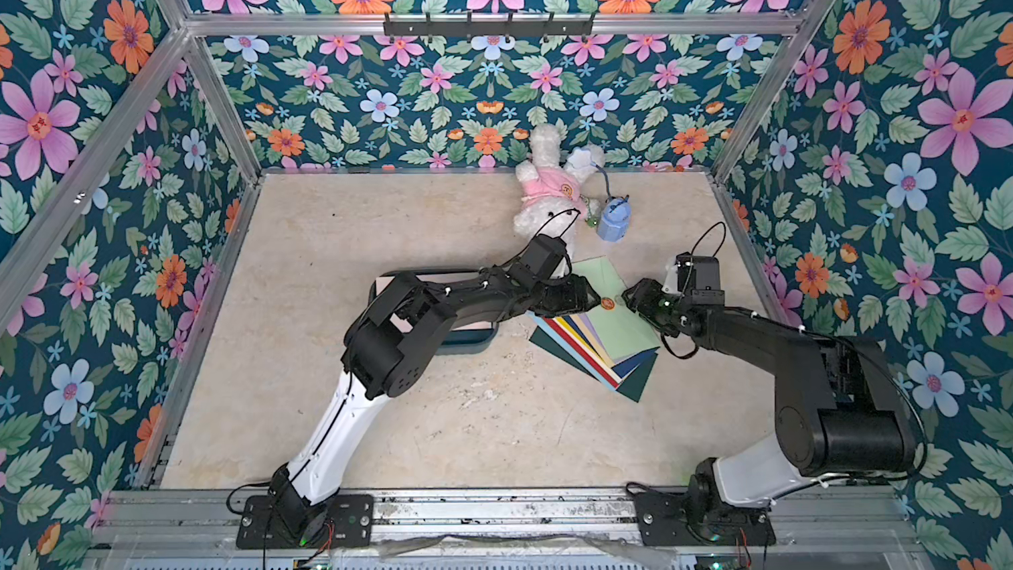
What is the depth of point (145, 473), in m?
0.849
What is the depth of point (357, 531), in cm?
74.3
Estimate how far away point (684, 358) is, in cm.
78.8
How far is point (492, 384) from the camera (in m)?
0.890
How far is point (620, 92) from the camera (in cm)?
109.6
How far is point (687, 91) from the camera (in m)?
1.087
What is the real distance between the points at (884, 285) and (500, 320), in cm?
63.5
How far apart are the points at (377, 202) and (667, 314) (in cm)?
67.5
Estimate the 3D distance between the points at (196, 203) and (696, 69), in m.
1.105
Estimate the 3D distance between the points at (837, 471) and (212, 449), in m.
0.869
